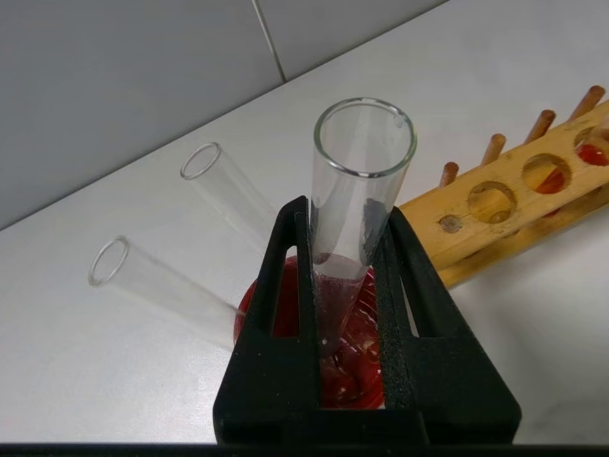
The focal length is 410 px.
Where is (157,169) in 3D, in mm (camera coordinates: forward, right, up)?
(357, -129, 51)

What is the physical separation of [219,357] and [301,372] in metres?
0.230

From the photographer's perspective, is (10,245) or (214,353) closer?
(214,353)

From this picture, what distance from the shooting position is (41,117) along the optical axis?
0.291 m

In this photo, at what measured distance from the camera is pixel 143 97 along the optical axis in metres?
0.313

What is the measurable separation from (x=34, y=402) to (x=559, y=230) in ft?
1.296

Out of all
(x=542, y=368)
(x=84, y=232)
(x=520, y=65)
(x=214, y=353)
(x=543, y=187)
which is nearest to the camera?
(x=543, y=187)

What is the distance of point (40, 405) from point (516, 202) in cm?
34.8

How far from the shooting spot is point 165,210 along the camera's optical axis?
0.340 metres

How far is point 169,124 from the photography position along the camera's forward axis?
34.9cm

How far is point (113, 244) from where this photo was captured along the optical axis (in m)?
0.338

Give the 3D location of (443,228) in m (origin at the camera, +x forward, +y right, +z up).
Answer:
(0.198, 0.067, 0.000)

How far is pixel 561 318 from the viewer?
25.3 cm

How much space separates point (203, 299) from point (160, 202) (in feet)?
0.314

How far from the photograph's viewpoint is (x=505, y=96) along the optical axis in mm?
311

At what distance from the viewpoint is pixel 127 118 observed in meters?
0.325

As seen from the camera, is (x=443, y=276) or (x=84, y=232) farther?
(x=84, y=232)

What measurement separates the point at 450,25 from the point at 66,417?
17.06 inches

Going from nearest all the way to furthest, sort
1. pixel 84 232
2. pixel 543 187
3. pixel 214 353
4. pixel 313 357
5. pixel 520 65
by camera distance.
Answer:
1. pixel 313 357
2. pixel 543 187
3. pixel 214 353
4. pixel 520 65
5. pixel 84 232

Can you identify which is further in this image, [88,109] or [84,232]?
[84,232]

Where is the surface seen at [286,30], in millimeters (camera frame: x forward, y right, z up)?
(315, -14, 154)

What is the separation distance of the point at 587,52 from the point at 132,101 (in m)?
0.352

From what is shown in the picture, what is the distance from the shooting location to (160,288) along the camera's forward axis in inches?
12.44
